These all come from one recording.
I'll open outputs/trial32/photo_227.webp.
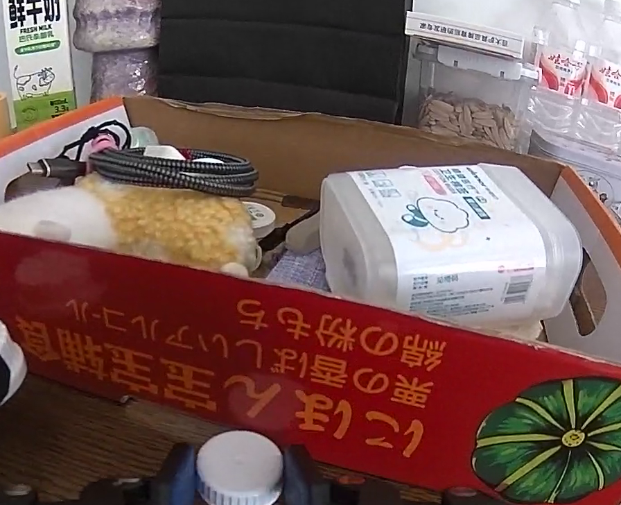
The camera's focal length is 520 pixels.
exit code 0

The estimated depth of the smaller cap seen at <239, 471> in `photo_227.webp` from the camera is 6 inches.
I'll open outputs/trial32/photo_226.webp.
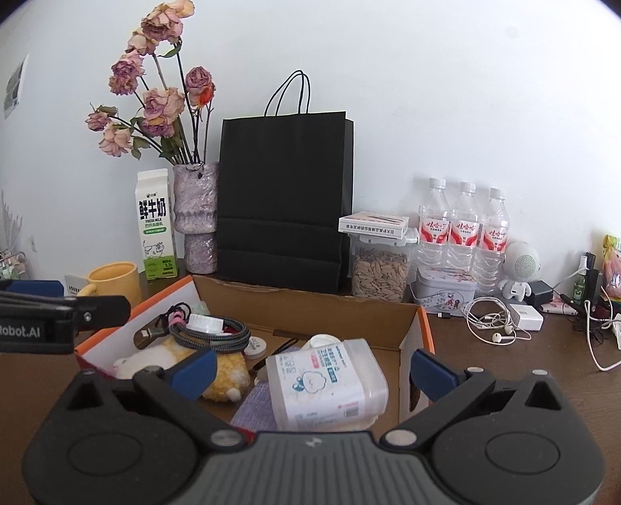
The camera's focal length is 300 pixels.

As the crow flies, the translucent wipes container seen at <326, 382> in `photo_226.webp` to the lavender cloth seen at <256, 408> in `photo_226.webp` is 3 inches.
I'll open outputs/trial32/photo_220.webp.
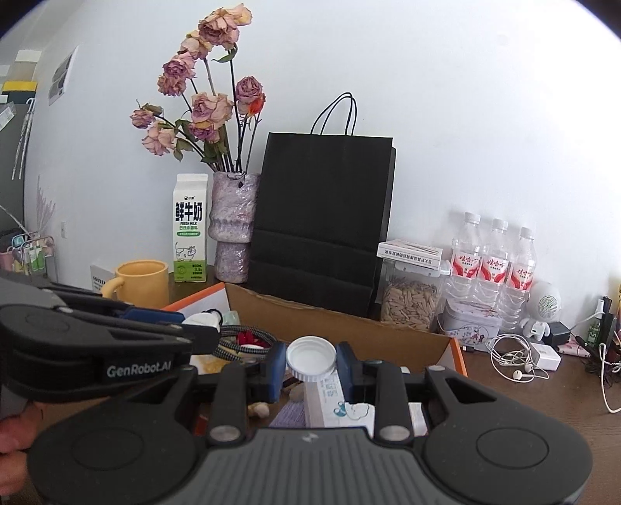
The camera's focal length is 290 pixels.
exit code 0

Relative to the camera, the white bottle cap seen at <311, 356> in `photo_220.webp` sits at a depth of 6 inches.
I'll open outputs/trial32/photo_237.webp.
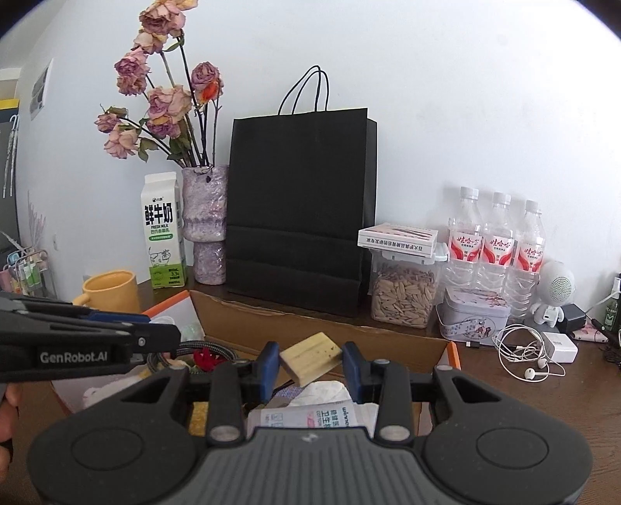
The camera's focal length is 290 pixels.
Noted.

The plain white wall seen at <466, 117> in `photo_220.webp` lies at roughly 18 inches from the camera.
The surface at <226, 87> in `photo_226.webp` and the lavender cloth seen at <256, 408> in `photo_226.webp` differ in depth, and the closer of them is the lavender cloth seen at <256, 408> in `photo_226.webp`.
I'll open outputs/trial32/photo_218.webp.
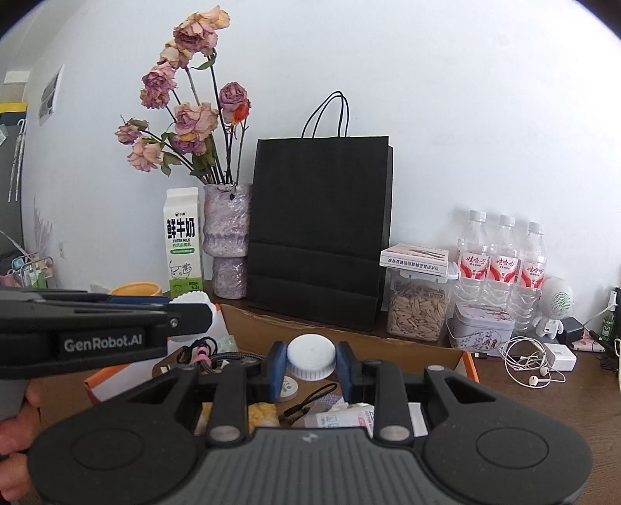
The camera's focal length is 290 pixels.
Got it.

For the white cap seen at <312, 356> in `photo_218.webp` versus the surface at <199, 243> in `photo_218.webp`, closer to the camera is the white cap seen at <312, 356> in `photo_218.webp`.
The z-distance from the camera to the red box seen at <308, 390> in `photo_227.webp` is 6 inches.
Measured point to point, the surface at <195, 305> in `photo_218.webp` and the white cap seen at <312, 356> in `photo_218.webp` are 3 inches apart.
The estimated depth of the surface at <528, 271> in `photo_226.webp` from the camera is 18 inches.
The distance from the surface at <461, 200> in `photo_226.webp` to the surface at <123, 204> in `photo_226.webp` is 36 inches.
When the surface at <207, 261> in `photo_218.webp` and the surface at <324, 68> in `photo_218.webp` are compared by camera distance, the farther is the surface at <207, 261> in `photo_218.webp`.
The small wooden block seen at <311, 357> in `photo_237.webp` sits 6 inches from the camera.
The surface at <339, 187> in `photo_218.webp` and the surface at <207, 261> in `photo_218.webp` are 14 inches apart.
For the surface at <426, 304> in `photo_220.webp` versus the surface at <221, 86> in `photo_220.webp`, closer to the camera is the surface at <426, 304> in `photo_220.webp`.
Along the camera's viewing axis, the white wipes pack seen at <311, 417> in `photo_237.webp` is 6 inches out.
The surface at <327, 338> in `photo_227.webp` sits 6 inches from the camera.
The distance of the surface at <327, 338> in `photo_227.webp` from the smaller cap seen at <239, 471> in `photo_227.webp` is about 2 inches.
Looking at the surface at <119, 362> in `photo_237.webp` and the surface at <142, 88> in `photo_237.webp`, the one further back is the surface at <142, 88> in `photo_237.webp`.
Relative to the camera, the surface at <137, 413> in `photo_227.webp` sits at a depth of 7 inches.
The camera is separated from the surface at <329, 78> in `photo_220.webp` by 21 inches.
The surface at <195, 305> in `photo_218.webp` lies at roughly 7 inches from the camera.
